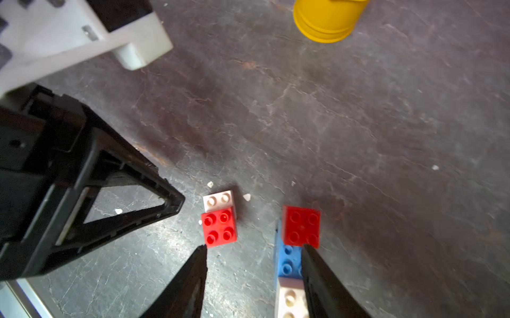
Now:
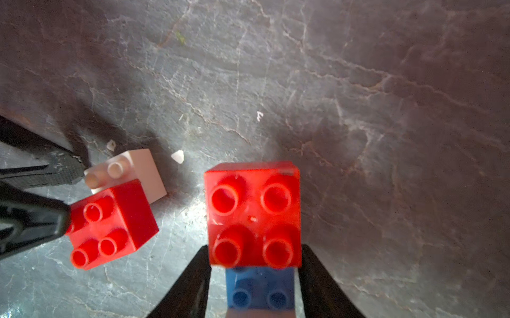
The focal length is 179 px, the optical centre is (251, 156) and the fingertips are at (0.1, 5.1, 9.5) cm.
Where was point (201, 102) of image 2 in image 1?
[264, 171]
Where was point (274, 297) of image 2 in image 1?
[301, 272]
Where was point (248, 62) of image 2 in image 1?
[290, 157]
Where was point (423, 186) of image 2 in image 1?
[371, 233]
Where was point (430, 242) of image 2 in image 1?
[375, 265]
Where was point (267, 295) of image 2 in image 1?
[298, 270]
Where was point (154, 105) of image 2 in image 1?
[239, 167]
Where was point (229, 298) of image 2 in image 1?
[281, 268]
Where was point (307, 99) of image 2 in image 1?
[317, 180]
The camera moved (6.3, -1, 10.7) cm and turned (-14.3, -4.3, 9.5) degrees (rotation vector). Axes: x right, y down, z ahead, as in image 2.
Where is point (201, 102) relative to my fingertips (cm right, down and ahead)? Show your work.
Same point in image 1: (264, 171)
Lens distortion: small
Corrected for the turn = (264, 171) rotated by (14.3, 4.3, -9.5) degrees = (276, 123)
Shift in x = 276 - 201 = 75 px
Pixels from centre = 276 - 251 = 25 px
Depth = (focal length · move right - pixels from centre · move ahead) / shift = (179 · 6.3 - 25 · 10.7) / 75 = (1127.7 - 267.5) / 75 = 860.2 / 75 = 11.5 cm
Right of the camera ≈ -3.2 cm
Down from the camera ≈ -3.2 cm
From the fingertips = (right, down, depth) - fingertips = (-3.2, -3.2, 11.5) - (0.1, 5.1, 9.5) = (-3.3, -8.3, 2.0) cm
Would closing now pinch that exact spot? no
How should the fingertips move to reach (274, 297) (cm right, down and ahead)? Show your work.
Same point in image 1: (301, 272)
Lens distortion: small
Corrected for the turn = (301, 272) rotated by (14.3, 4.3, -9.5) degrees = (323, 209)
Shift in y = 209 - 297 = -88 px
Pixels from centre = 209 - 156 = 53 px
Depth = (focal length · move down - pixels from centre · move ahead) / shift = (179 · (-1) - 53 · 10.7) / (-88) = (-179 - 567.1) / (-88) = -746.1 / (-88) = 8.5 cm
Right of the camera ≈ 1.1 cm
Down from the camera ≈ 6.2 cm
From the fingertips = (right, down, depth) - fingertips = (1.1, 6.2, 8.5) - (0.1, 5.1, 9.5) = (1.0, 1.1, -1.0) cm
Would closing now pinch that exact spot? yes
